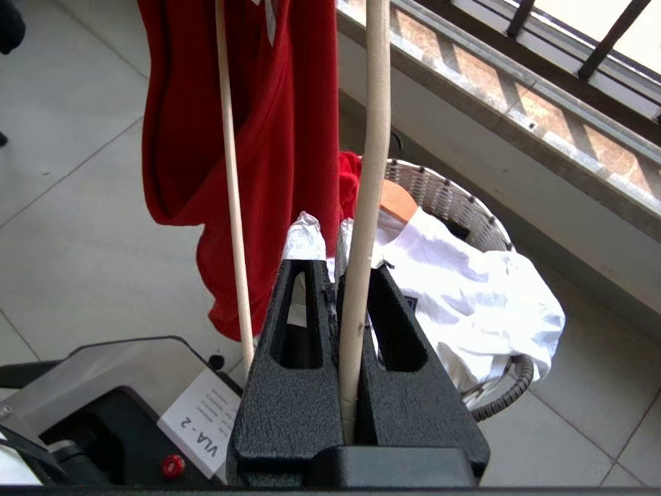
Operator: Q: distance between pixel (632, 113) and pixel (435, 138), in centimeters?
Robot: ~33.1cm
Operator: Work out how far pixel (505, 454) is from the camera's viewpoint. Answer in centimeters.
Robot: Maybe 82.5cm.
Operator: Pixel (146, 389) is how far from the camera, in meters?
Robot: The depth is 0.590m.
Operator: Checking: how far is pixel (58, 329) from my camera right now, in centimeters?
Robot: Roughly 86.5cm.
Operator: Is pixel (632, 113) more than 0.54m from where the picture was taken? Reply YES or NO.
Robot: YES
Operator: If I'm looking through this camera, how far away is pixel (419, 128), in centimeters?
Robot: Somewhere near 94.4cm.
